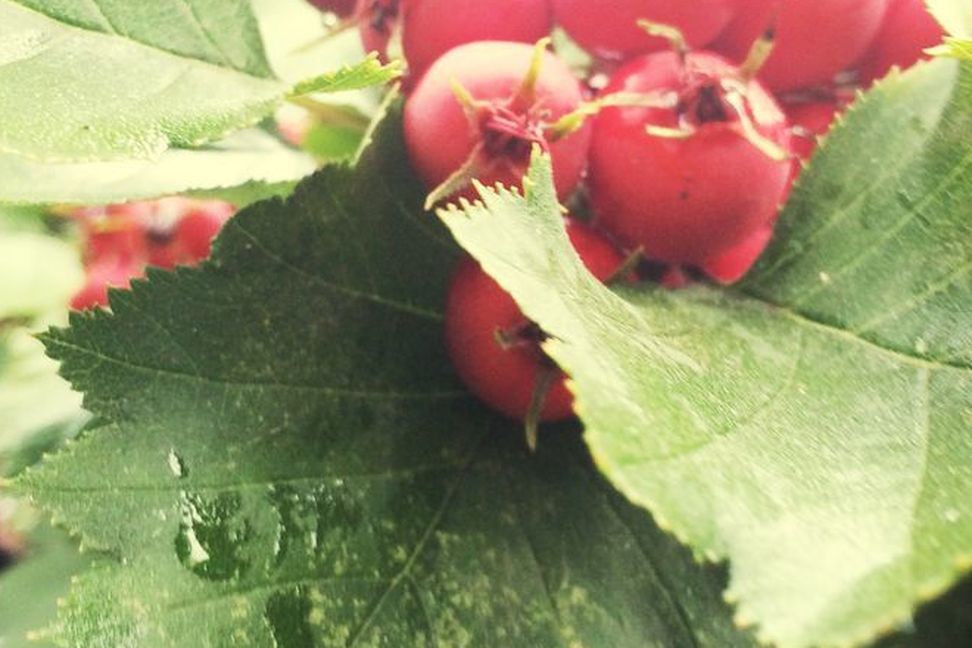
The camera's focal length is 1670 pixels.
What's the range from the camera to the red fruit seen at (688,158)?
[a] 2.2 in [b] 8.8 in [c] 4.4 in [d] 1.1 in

[c] 4.4 in

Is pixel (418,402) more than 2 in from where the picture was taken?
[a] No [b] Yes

[b] Yes

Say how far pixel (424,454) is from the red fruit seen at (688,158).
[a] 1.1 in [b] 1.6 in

[a] 1.1 in

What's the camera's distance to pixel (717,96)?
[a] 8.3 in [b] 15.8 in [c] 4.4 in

[c] 4.4 in

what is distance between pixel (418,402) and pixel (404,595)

0.6 in

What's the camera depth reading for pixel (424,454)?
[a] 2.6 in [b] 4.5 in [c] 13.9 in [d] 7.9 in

[b] 4.5 in

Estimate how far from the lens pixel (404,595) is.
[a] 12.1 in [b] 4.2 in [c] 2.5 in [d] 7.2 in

[b] 4.2 in

